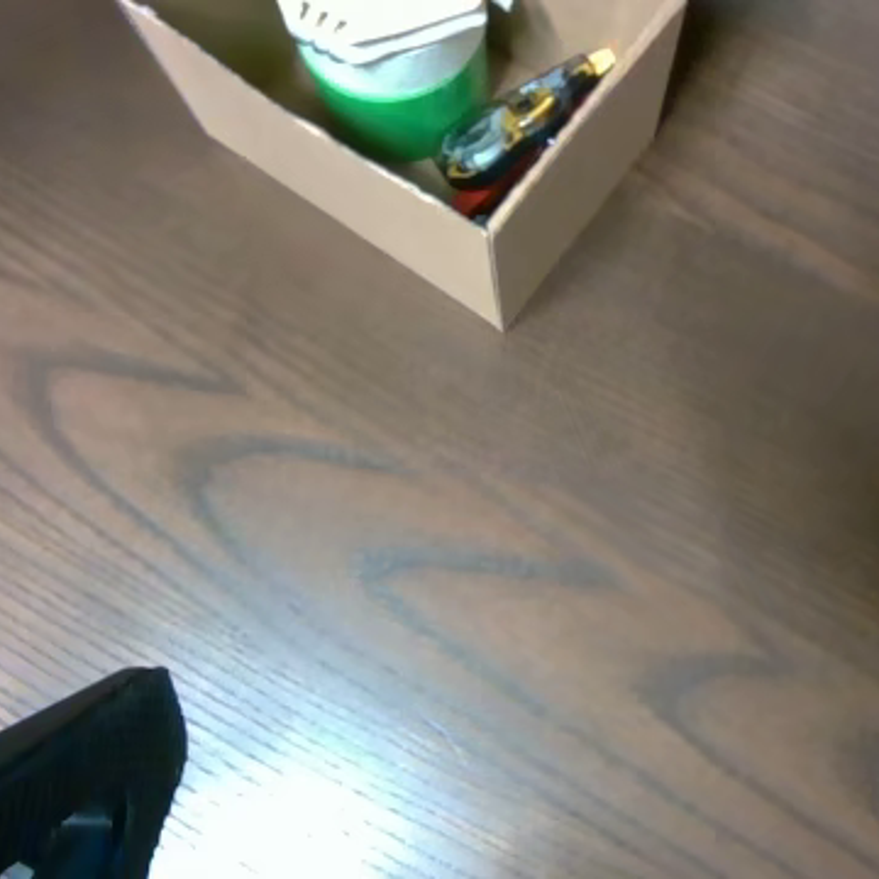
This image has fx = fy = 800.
Only counting the approach direction, the green tape roll near [399, 98] is forward of the fingertip plane by 32 cm.
The end effector points straight at the green tape roll near [399, 98] after shifting 7 cm to the left and 6 cm up.
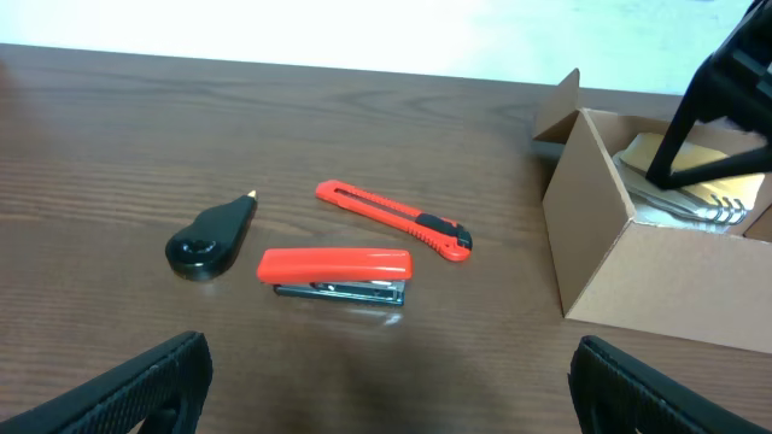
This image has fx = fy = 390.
Only counting the approach direction, the red box cutter near [440, 233] is forward of the fingertip plane by 21 cm.
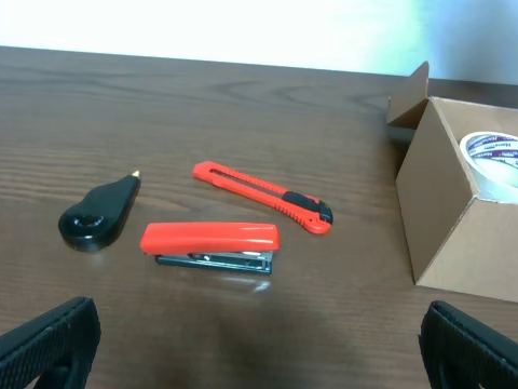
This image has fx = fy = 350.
Only counting the approach direction, the red stapler near [226, 246] is forward of the fingertip plane by 14 cm.
